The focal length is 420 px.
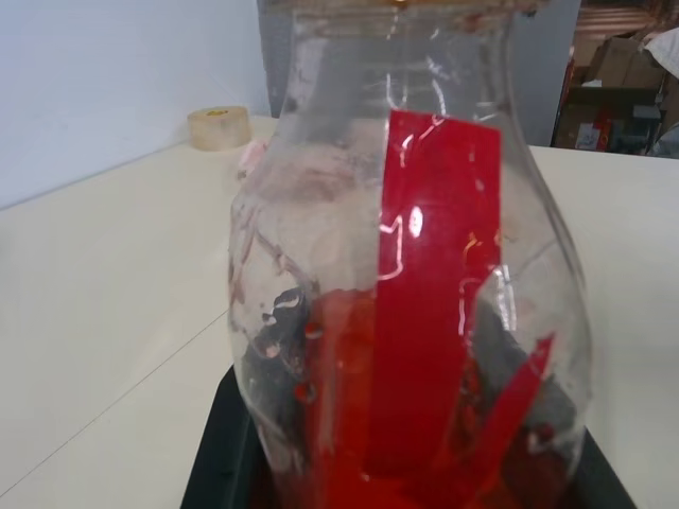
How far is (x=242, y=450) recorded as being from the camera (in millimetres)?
62

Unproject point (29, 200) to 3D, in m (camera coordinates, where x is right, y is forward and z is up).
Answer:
(-0.420, 0.558, 0.076)

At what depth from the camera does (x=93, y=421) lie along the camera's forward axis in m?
0.249

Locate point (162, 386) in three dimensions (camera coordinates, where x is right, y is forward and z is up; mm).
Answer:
(-114, 268, -84)

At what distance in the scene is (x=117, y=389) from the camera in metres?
0.269

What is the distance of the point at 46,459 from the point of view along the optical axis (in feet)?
0.755

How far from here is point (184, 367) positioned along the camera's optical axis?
0.280m

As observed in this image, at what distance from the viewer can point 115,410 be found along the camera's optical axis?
0.255 meters

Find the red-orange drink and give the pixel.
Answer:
(342, 424)

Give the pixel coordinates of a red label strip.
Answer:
(430, 309)

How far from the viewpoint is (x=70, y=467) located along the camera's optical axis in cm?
22.6

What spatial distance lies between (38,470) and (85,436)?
0.025 meters

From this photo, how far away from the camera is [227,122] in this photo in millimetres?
677
